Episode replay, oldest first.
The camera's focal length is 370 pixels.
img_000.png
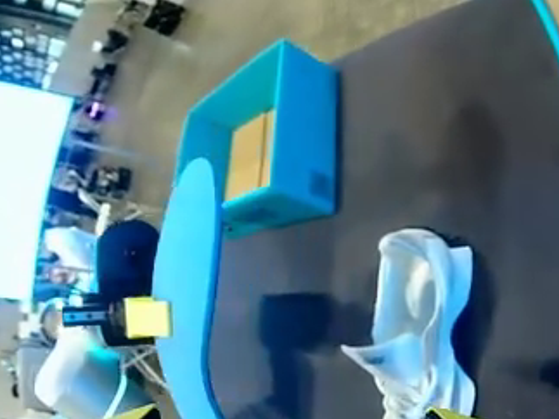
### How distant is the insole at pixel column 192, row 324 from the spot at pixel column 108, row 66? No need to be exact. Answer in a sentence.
The vector from the spot at pixel column 108, row 66 to the insole at pixel column 192, row 324 has a length of 697 cm.

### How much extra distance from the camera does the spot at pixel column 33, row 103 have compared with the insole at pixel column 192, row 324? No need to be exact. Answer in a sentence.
From the camera, the spot at pixel column 33, row 103 is more distant than the insole at pixel column 192, row 324 by 116 cm.

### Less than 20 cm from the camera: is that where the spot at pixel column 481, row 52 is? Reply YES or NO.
NO.

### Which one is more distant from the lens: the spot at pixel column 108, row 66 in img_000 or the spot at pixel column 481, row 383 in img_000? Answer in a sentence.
Of the spot at pixel column 108, row 66 in img_000 and the spot at pixel column 481, row 383 in img_000, the camera is farther from the spot at pixel column 108, row 66 in img_000.

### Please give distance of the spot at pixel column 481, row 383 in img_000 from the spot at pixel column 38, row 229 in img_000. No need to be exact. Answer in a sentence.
The distance of the spot at pixel column 481, row 383 in img_000 from the spot at pixel column 38, row 229 in img_000 is about 182 cm.

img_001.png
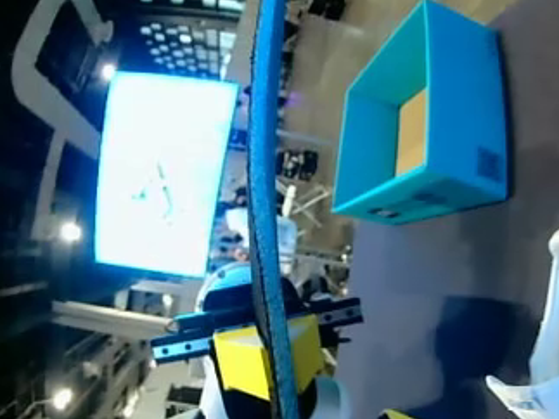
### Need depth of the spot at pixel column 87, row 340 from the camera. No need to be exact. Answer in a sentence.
The estimated depth of the spot at pixel column 87, row 340 from the camera is 576 cm.

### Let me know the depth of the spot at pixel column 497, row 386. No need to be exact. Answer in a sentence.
The depth of the spot at pixel column 497, row 386 is 20 cm.

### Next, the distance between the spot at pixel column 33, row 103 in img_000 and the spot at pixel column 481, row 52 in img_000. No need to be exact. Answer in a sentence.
Going straight from the spot at pixel column 33, row 103 in img_000 to the spot at pixel column 481, row 52 in img_000 covers 170 cm.

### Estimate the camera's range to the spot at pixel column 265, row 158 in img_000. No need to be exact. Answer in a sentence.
Relative to the camera, the spot at pixel column 265, row 158 in img_000 sits at a depth of 80 cm.

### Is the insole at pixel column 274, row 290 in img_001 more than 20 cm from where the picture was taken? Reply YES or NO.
NO.

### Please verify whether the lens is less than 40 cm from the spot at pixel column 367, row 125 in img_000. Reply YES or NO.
NO.

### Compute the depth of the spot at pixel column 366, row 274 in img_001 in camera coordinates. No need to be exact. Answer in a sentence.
The spot at pixel column 366, row 274 in img_001 appears at a camera distance of 87 cm.

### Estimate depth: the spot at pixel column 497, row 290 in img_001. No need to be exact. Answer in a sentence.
The depth at the spot at pixel column 497, row 290 in img_001 is 41 cm.

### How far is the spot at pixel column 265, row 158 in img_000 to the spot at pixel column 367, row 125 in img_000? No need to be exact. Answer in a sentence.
distance from the spot at pixel column 265, row 158 in img_000 to the spot at pixel column 367, row 125 in img_000 is roughly 27 cm

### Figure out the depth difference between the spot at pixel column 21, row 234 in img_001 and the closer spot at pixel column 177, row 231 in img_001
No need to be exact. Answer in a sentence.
The front-to-back separation from the spot at pixel column 177, row 231 in img_001 back to the spot at pixel column 21, row 234 in img_001 is 276 cm.

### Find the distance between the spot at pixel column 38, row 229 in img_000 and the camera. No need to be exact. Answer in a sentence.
The range from the camera to the spot at pixel column 38, row 229 in img_000 is 149 cm.

